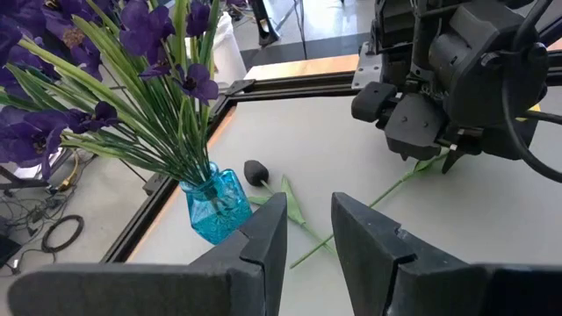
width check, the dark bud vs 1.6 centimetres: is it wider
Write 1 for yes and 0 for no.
1
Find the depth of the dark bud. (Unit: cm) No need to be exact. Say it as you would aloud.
Forty-four centimetres.
